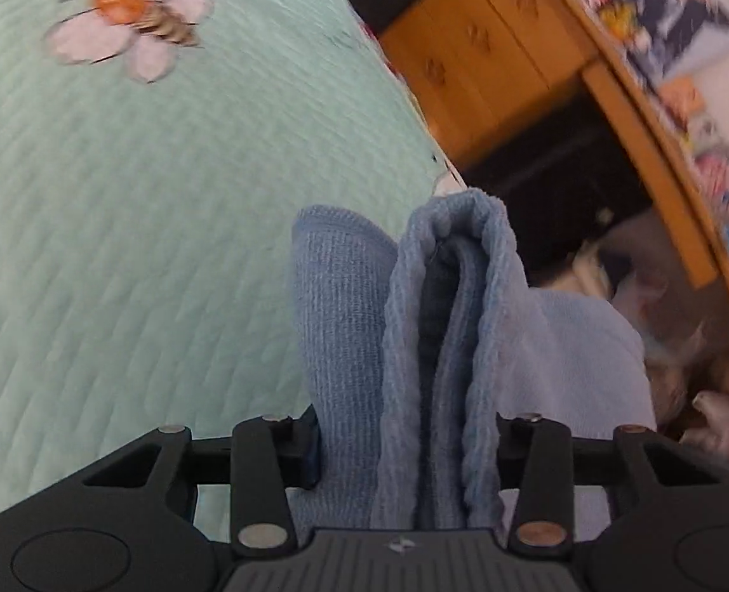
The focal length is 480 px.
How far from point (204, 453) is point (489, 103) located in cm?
111.3

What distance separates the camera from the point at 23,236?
0.693 ft

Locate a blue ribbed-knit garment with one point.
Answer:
[460, 335]

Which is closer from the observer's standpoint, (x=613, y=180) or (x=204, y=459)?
(x=204, y=459)

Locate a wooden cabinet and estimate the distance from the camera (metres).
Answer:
(490, 38), 0.982 metres

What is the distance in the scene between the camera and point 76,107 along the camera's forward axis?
256 mm

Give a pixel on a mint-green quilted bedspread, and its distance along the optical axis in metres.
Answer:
[90,184], 0.250 metres

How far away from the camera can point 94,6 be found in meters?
0.29

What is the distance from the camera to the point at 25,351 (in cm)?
19.3

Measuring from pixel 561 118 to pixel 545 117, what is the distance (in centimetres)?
4.5

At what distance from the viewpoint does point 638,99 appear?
815 millimetres

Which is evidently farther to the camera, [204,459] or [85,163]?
[85,163]

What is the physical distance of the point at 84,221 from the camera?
0.24m

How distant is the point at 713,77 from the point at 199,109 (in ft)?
4.78

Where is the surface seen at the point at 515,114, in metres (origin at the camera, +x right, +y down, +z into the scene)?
(0.350, -0.427, 1.014)

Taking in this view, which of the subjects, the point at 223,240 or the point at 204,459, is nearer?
the point at 204,459

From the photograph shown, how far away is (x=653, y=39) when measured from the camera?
1.08m

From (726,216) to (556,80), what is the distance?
0.66 meters

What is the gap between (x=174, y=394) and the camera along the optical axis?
242 mm

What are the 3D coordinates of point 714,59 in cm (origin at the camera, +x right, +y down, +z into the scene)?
(103.6, -70.9, 99.4)
